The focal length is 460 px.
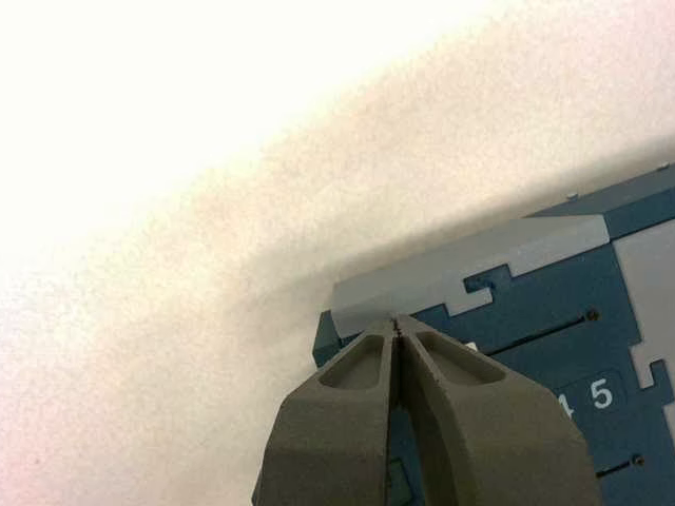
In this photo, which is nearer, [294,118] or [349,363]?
[349,363]

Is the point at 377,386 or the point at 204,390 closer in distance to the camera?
the point at 377,386

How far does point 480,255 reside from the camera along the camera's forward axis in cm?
16.0

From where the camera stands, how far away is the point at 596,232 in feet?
0.498

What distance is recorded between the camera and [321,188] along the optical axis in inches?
9.35

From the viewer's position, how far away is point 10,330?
0.241 m

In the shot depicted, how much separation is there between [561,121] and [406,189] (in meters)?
0.091

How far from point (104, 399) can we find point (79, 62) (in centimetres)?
17.2

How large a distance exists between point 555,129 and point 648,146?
0.174 feet

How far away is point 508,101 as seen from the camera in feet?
0.773

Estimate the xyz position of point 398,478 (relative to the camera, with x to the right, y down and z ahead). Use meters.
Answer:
(0.020, 0.075, 0.151)

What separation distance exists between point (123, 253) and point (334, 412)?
195mm

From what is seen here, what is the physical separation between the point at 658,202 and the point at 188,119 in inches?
8.32

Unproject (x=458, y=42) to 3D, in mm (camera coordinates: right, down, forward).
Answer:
(63, -110, 235)

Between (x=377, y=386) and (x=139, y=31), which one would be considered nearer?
(x=377, y=386)

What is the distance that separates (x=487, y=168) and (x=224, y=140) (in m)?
0.137

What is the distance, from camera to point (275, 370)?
241 mm

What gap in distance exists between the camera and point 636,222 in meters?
0.152

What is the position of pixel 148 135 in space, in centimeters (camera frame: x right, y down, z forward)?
(-9.5, -5.9, 23.7)

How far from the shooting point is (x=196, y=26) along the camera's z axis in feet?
0.770

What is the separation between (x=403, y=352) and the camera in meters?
0.122
